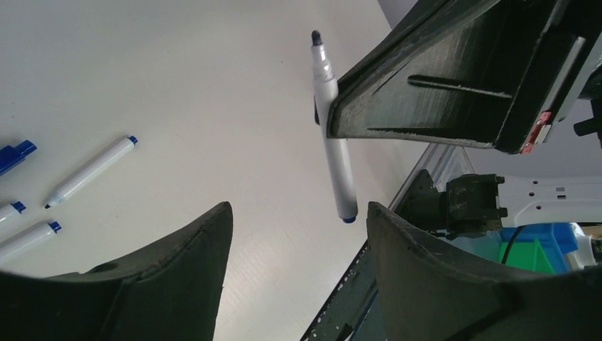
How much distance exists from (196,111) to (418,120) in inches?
9.98

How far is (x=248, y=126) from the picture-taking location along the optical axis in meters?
0.359

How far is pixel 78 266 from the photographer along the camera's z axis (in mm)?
234

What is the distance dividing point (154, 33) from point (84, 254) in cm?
21.8

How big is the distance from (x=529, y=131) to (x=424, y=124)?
0.142 feet

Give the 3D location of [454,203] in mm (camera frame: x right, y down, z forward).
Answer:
(222, 46, 443)

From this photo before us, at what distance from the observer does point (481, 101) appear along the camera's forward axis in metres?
0.137

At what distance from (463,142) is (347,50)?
0.432m

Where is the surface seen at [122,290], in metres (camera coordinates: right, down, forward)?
(-0.034, 0.023, 0.057)

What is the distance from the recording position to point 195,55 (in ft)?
1.092

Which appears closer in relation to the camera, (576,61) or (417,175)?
(576,61)

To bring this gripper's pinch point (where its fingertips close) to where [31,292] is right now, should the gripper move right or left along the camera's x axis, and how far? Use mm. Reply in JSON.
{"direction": "left", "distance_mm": 36}

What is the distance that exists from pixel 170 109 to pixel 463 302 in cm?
30.7

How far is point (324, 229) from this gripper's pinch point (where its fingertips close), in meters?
0.266

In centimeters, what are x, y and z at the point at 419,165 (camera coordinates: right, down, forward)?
(22.8, -1.2, 59.5)

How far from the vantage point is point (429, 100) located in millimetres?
128

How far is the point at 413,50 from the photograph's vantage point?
11.2cm

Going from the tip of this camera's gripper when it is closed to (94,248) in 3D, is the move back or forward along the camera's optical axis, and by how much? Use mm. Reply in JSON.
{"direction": "forward", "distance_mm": 93}

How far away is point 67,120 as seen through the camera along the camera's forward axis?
0.247 metres

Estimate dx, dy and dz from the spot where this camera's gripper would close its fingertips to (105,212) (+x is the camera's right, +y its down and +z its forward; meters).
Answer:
(-0.163, 0.016, 0.103)

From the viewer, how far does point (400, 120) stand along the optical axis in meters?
0.126

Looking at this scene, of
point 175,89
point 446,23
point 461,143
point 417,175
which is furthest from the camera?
point 417,175

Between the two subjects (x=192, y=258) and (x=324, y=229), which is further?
(x=324, y=229)

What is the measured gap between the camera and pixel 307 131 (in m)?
0.421

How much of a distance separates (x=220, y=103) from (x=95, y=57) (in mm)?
120

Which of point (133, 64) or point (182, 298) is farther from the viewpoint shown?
point (133, 64)

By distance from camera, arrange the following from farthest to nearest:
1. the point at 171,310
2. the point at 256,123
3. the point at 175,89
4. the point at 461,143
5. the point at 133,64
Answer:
the point at 256,123 → the point at 175,89 → the point at 133,64 → the point at 461,143 → the point at 171,310
